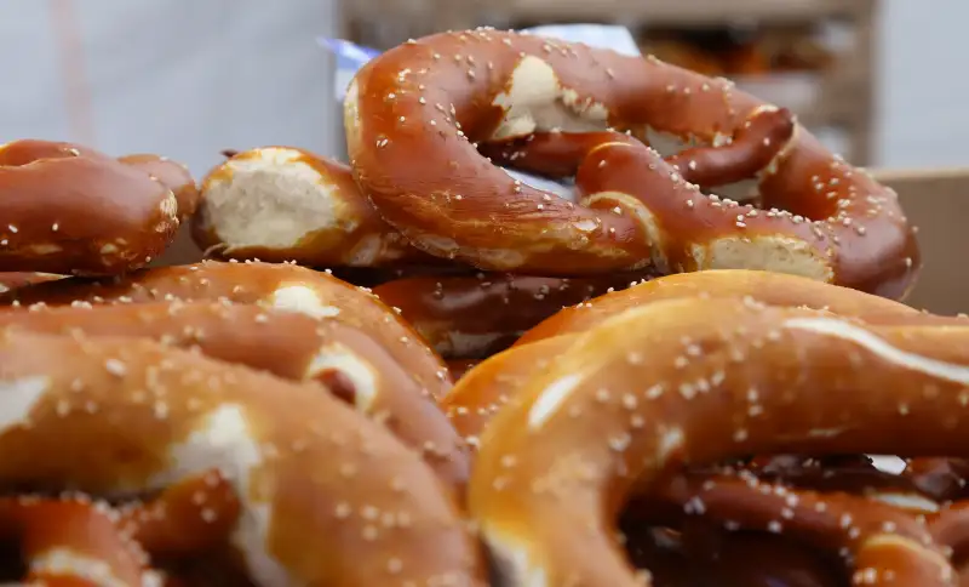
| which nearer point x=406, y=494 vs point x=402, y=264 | point x=406, y=494 |
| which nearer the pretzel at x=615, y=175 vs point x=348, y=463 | point x=348, y=463 |
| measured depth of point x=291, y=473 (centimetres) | 28 |
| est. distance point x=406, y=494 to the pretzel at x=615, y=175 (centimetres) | 16 |
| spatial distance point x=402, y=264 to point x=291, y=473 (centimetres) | 16 |
